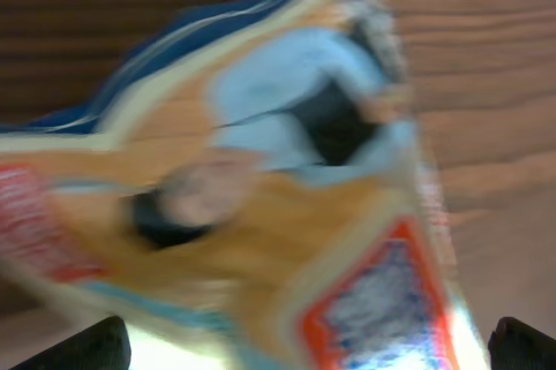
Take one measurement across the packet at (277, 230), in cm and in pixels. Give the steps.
Real size ≈ 14.5 cm
Endpoints: (45, 296), (438, 186)
Size in pixels = √((438 − 45)² + (296 − 186)²) = 408 px
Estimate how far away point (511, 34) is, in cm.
17.1
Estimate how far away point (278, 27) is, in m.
0.121
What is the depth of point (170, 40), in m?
0.111
